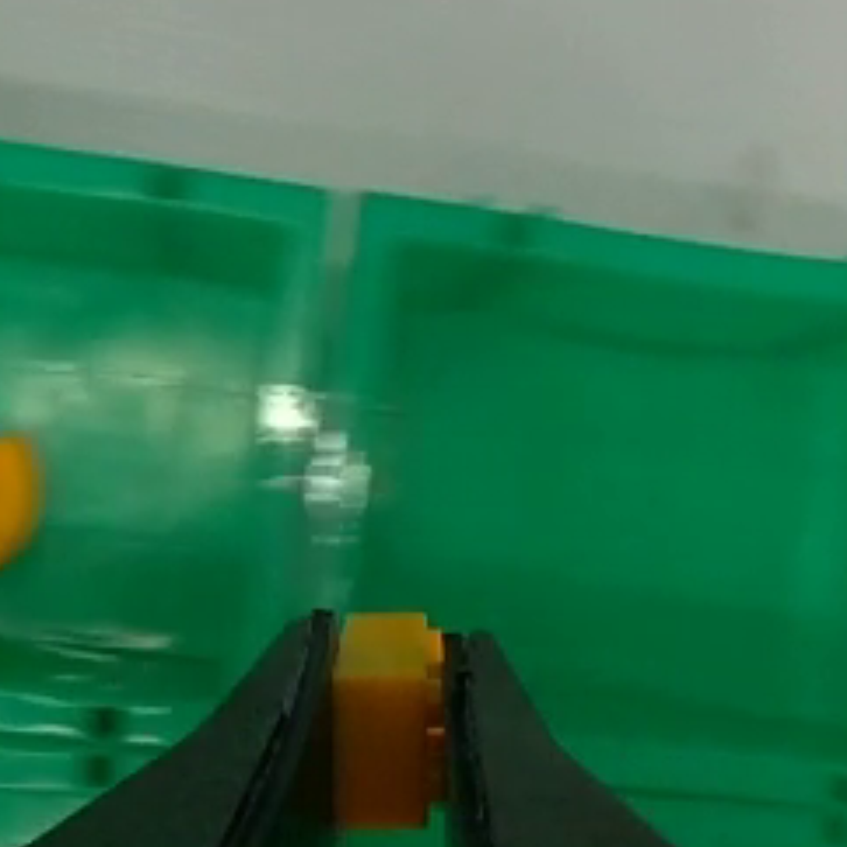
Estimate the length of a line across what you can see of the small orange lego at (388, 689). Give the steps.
Physical size: about 2.2 cm
Endpoints: (388, 614), (388, 827)
Size in pixels = 827 - 614 = 213 px
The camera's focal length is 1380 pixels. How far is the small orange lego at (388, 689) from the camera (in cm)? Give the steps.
Depth = focal length * physical size / size in pixels = 1380 * 2.2 / 213 = 14.3 cm
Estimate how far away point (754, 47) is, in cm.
38.4
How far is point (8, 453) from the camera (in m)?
0.348
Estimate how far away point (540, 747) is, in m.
0.106
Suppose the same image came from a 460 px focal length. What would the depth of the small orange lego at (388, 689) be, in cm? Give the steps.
Depth = focal length * physical size / size in pixels = 460 * 2.2 / 213 = 4.8 cm
